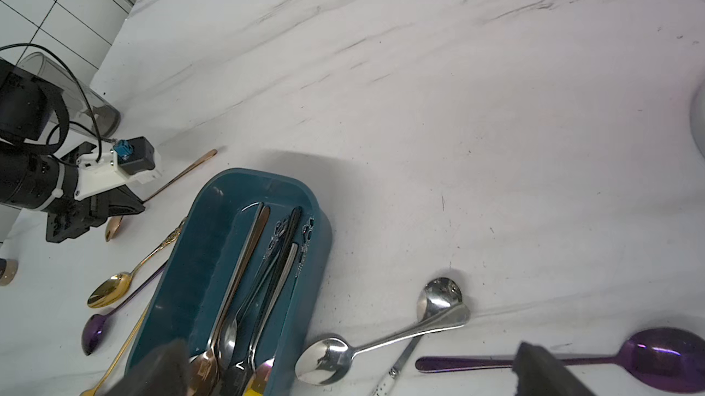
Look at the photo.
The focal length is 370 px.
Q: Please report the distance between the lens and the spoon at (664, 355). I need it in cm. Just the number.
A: 25.3
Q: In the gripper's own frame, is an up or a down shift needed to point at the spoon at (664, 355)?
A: down
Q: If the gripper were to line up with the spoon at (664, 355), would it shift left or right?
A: right
